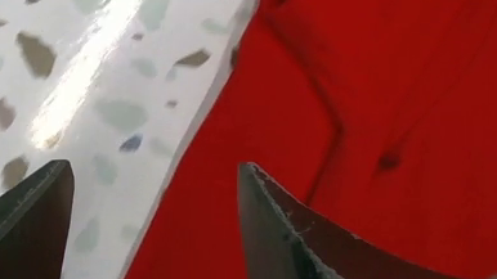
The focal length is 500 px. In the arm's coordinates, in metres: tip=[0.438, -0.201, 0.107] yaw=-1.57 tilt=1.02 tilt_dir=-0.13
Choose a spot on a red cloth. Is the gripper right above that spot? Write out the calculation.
Red cloth: pixel (397, 88)
Where the gripper would land: (121, 171)
Gap right in the image ~ 0.145 m
Gap up in the image ~ 0.044 m
Image right, in the arm's axes = (cos(yaw), sin(yaw)) = (cos(-1.57), sin(-1.57)) = (0.001, -1.000)
Image up, in the arm's axes = (-sin(yaw), cos(yaw)) = (1.000, 0.001)
Move = gap right * image right + gap up * image up = 0.145 * (0.001, -1.000) + 0.044 * (1.000, 0.001) = (0.044, -0.145) m
Target = tip + move = (0.438, -0.201) + (0.044, -0.145) = (0.482, -0.346) m
Distance to move = sqrt(0.044**2 + (-0.145)**2) = 0.152 m
Lined up (within 0.02 m)? 0.152 >= 0.02, so no
